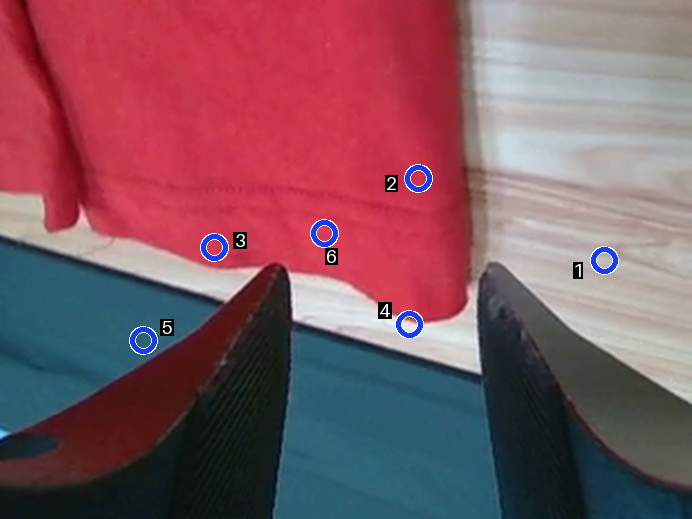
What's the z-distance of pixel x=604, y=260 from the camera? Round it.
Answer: 20 centimetres
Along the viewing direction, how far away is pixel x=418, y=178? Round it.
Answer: 20 centimetres
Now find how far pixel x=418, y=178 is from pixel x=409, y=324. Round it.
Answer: 6 centimetres
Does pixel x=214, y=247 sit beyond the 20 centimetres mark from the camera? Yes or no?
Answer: yes
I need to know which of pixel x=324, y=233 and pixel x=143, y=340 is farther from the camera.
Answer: pixel x=143, y=340
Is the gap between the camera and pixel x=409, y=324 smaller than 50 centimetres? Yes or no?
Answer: yes
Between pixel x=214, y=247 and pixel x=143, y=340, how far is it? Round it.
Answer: 8 centimetres
